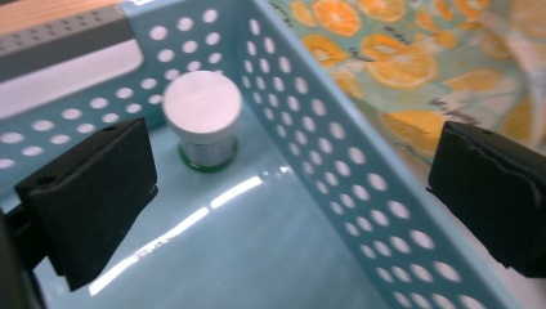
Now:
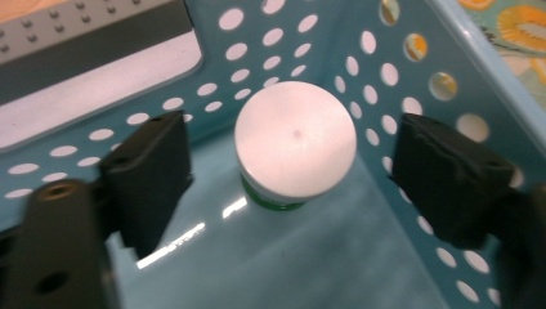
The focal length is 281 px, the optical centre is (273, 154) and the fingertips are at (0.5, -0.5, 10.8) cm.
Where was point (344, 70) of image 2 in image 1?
[245, 70]
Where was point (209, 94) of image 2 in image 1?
[150, 88]
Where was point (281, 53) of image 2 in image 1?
[198, 59]
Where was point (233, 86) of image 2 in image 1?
[167, 82]
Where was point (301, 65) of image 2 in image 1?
[217, 69]
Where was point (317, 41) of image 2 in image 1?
[223, 51]
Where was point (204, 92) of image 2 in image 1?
[146, 85]
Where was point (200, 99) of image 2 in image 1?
[144, 91]
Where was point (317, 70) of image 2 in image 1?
[230, 73]
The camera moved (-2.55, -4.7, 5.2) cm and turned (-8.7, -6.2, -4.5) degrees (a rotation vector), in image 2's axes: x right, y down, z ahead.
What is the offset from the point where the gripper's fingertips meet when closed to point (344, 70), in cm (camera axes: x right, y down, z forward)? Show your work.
In image 1: (245, 70)
Lens distortion: small
Corrected for the turn = (245, 70) rotated by (8.7, 6.2, 4.5) degrees = (284, 20)
Disparity in x = 284 - 344 = -60 px
Pixels from centre = 284 - 273 = 11 px
Depth = (focal length * move right - pixels from centre * move ahead) / disparity = (281 * (-2.55) - 11 * 5.2) / (-60) = (-716.55 - 57.2) / (-60) = -773.75 / (-60) = 12.9 cm
Right of the camera = (x - centre x) * depth / focal length = (344 - 273) * 12.9 / 281 = 3.3 cm
Down from the camera = (y - centre y) * depth / focal length = (70 - 154) * 12.9 / 281 = -3.9 cm
Offset = (right, down, depth) - fingertips = (3.3, -3.9, 12.9) - (0.5, -0.5, 10.8) = (2.8, -3.4, 2.1) cm
Between the fingers? no
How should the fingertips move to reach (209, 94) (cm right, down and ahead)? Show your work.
In image 1: (150, 88)
Lens distortion: small
Corrected for the turn = (150, 88) rotated by (8.7, 6.2, 4.5) degrees = (187, 36)
Disparity in y = 36 - 94 = -58 px
Pixels from centre = 36 - 154 = -118 px
Depth = (focal length * move down - pixels from centre * move ahead) / disparity = (281 * (-4.7) - (-118) * 5.2) / (-58) = (-1320.7 - (-613.6)) / (-58) = -707.1 / (-58) = 12.2 cm
Right of the camera = (x - centre x) * depth / focal length = (209 - 273) * 12.2 / 281 = -2.8 cm
Down from the camera = (y - centre y) * depth / focal length = (94 - 154) * 12.2 / 281 = -2.6 cm
Offset = (right, down, depth) - fingertips = (-2.8, -2.6, 12.2) - (0.5, -0.5, 10.8) = (-3.3, -2.1, 1.4) cm
Between the fingers? no
